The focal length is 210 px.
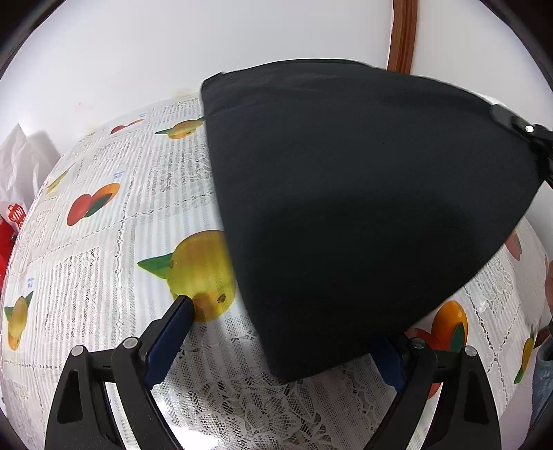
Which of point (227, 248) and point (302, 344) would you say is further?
point (227, 248)

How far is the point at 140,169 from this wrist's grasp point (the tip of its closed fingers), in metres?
0.199

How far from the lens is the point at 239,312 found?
0.365 feet

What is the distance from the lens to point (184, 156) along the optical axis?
0.675ft

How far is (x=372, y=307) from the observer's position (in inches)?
3.61

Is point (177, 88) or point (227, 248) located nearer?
point (227, 248)

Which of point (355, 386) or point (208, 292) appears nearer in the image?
point (355, 386)

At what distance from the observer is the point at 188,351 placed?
0.096 metres

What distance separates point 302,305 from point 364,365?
4.9cm

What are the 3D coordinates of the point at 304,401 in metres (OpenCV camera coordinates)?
(0.016, 0.079, 0.082)

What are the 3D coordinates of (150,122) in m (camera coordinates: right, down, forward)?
(-0.214, -0.206, 0.287)

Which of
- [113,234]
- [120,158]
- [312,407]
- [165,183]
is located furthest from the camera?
[120,158]

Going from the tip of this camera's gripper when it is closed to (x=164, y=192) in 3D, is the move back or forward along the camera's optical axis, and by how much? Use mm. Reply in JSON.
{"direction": "forward", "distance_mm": 40}

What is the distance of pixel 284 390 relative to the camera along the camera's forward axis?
86 millimetres

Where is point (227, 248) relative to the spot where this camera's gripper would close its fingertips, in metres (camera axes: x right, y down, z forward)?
(-0.028, -0.030, 0.000)

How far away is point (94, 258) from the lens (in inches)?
5.04

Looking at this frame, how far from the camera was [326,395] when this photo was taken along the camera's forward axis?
0.083 m

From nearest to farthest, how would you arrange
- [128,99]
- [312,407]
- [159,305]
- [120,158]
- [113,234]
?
[312,407] → [159,305] → [113,234] → [120,158] → [128,99]

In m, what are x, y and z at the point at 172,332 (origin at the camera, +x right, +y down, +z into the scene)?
(-0.045, 0.042, 0.082)

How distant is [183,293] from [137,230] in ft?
0.240

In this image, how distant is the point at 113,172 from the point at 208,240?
0.607ft

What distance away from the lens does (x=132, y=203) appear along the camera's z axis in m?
0.163

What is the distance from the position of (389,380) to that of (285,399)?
0.050 m

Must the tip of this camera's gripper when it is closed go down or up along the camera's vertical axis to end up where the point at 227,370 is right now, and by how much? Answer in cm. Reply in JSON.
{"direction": "down", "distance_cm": 3.1}

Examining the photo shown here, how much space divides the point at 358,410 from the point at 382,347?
40 millimetres

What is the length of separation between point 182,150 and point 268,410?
25.1cm

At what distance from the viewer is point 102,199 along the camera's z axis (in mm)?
170
